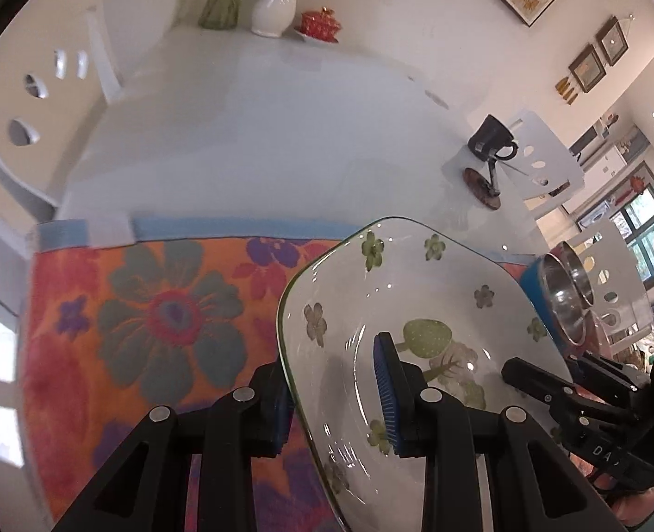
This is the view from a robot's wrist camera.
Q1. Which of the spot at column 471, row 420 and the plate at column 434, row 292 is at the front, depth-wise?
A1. The spot at column 471, row 420

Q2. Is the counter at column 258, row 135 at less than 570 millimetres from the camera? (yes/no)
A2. Yes

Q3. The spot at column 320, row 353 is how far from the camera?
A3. Approx. 116 millimetres

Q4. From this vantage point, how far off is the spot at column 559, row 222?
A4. Approx. 3376 millimetres

